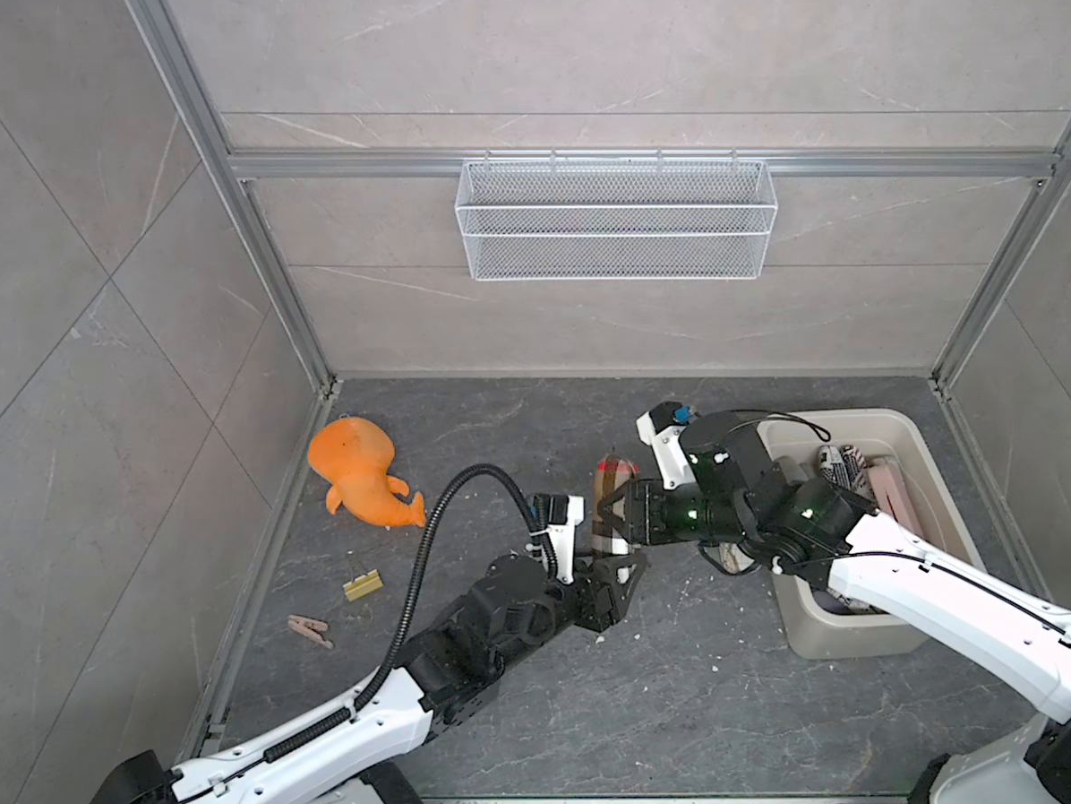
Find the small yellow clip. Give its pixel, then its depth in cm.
(371, 582), 95.3 cm
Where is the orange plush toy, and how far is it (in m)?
(355, 454), 1.016 m
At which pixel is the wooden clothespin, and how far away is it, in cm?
(314, 629), 91.2 cm
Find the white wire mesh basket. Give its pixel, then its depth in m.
(501, 205), 0.938 m
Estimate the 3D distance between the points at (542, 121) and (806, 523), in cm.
66.8
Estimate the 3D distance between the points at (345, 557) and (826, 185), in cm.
92.4
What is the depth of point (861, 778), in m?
0.799
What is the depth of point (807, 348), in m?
1.222
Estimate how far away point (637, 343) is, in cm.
121.6
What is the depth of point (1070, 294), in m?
0.965
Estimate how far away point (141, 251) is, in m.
0.787
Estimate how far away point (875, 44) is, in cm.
82.8
